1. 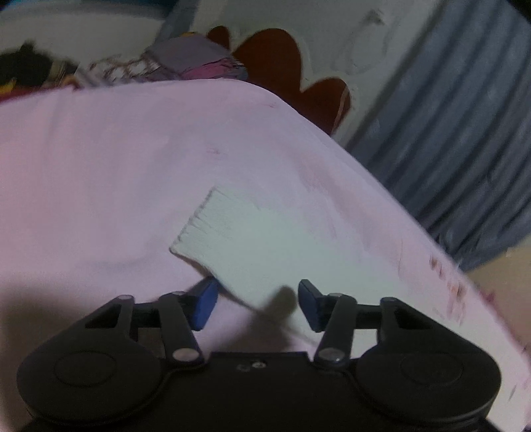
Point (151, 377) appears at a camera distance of 5 centimetres.
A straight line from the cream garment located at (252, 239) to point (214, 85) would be 25 centimetres long.
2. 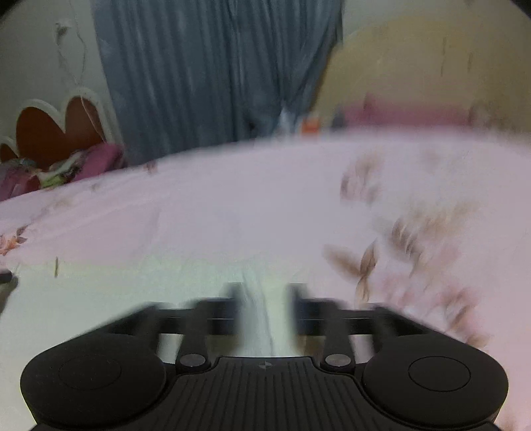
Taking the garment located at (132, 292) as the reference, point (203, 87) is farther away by 95 centimetres.
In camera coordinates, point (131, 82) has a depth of 106 centimetres.
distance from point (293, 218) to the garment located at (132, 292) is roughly 17 centimetres
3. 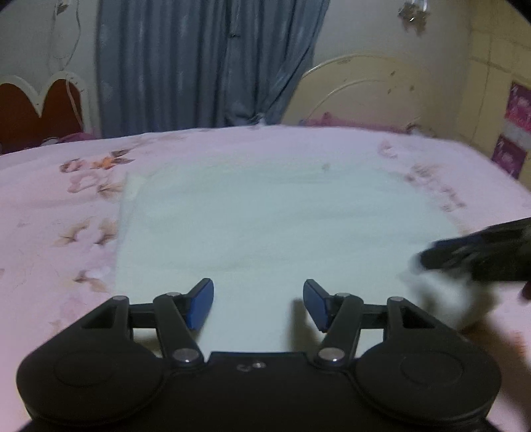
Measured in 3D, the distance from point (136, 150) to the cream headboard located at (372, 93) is 183 centimetres.
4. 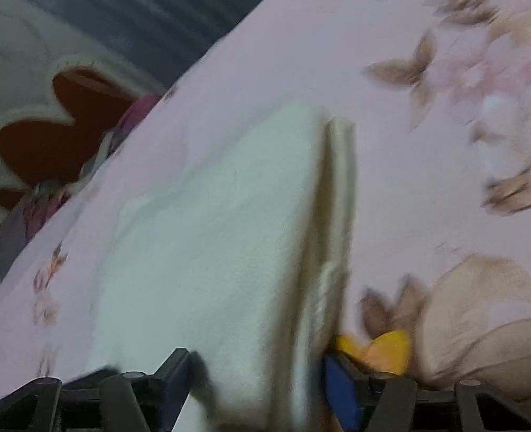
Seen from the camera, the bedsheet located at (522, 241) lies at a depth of 12 centimetres.
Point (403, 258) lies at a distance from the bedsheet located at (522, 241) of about 5 centimetres.
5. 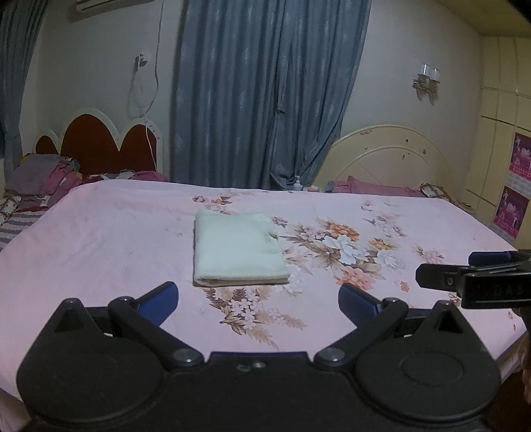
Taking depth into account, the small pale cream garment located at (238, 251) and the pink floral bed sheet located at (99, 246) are 31 centimetres apart.
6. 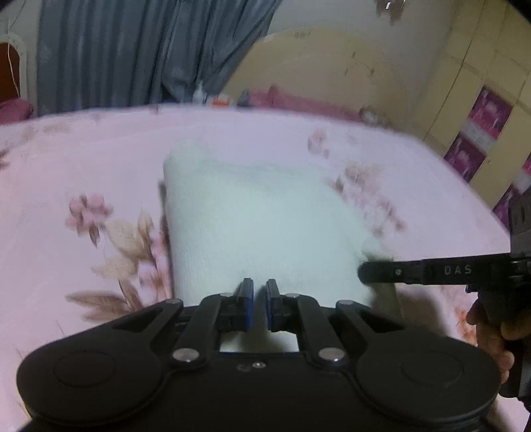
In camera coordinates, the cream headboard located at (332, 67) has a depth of 147 centimetres.
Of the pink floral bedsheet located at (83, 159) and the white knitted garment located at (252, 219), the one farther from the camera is the pink floral bedsheet.
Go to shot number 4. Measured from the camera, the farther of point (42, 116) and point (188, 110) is point (42, 116).
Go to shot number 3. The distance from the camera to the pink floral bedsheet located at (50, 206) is 22 centimetres.
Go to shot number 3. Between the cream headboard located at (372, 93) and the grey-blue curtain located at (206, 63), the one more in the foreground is the grey-blue curtain.
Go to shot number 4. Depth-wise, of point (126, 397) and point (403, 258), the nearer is point (126, 397).
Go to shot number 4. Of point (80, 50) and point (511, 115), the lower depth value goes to point (511, 115).
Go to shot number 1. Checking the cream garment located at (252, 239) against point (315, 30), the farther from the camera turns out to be point (315, 30).
